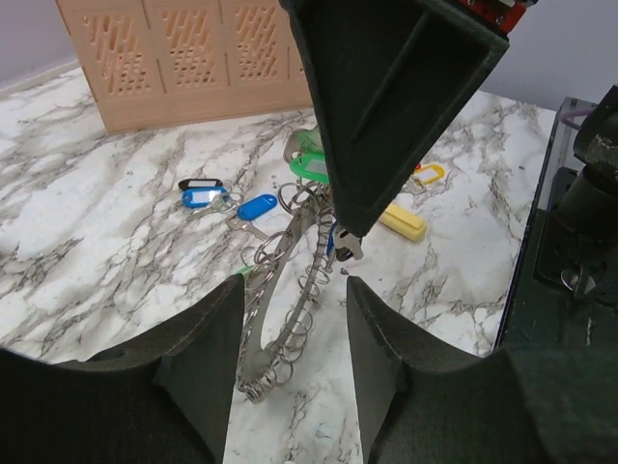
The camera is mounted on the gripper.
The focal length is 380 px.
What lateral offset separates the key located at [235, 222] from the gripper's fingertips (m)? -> left: 0.072
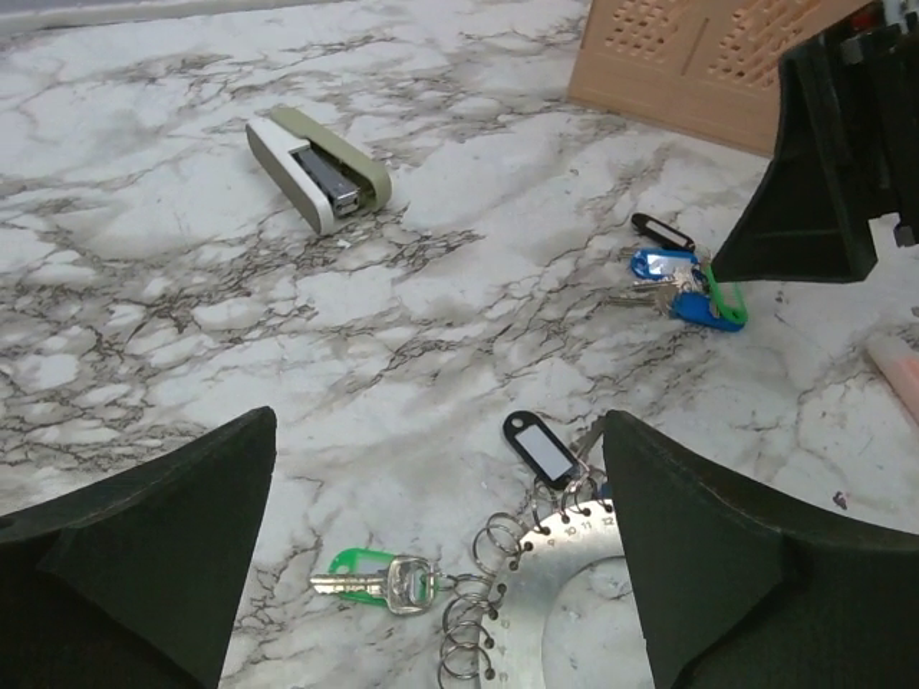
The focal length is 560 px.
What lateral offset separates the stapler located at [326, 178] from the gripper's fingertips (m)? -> left: 0.082
